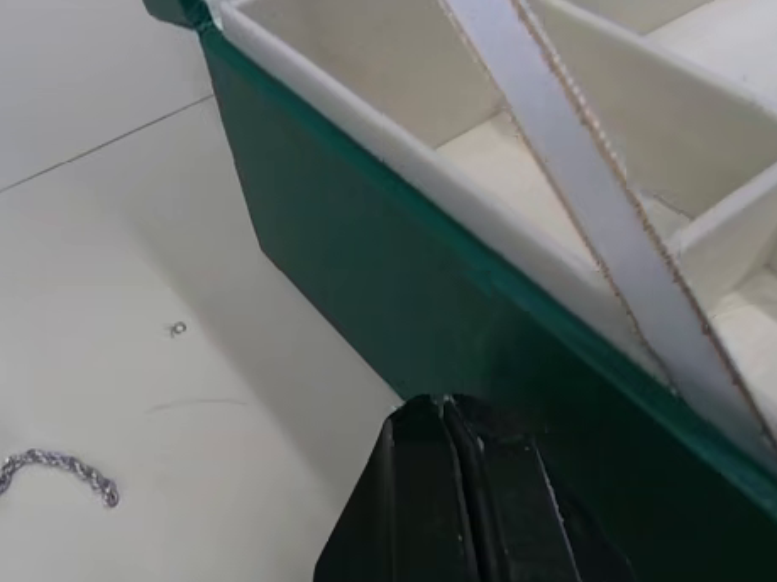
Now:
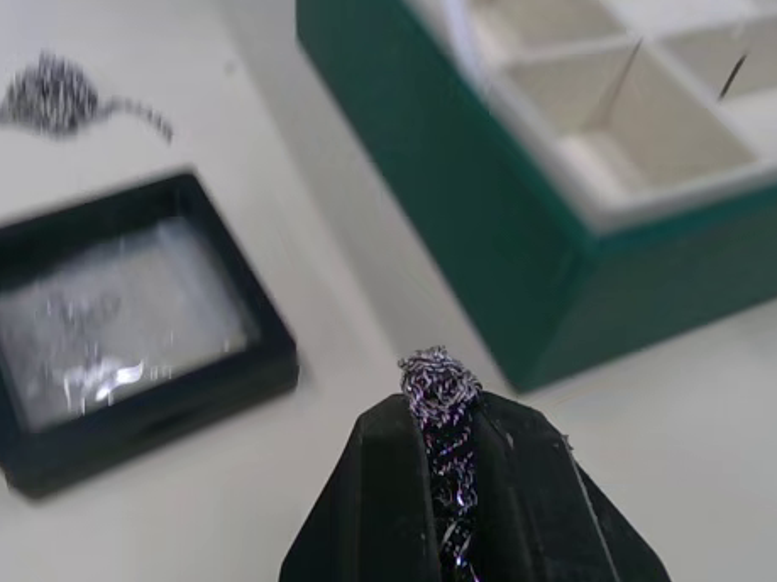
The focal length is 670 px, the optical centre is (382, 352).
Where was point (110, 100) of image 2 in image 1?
[7, 464]
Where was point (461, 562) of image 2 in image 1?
on the gripper
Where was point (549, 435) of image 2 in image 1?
on the gripper
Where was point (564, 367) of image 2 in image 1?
out of view
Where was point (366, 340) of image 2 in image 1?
out of view
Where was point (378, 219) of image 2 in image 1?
hidden
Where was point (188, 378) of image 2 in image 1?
out of view
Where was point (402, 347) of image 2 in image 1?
out of view
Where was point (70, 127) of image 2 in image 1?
out of view
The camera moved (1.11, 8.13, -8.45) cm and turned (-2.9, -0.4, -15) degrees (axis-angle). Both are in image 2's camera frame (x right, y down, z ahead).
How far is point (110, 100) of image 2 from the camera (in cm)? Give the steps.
Same point in image 1: (7, 464)
Lens distortion: small
With the camera's turn undone = (7, 464) rotated by (2.9, 0.4, 15) degrees = (3, 330)
Parallax in y = 330 - 100 = 230 px
Pixels from centre = 330 - 352 = -22 px
Depth = (focal length * move down - pixels from centre * move ahead) / parallax = (670 * 8.13 - (-22) * (-8.45)) / 230 = (5447.1 - 185.9) / 230 = 5261.2 / 230 = 22.9 cm
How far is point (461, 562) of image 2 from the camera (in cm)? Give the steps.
Same point in image 1: it moves with the camera, so can't triangulate
Depth by eye ~ 8.1 cm
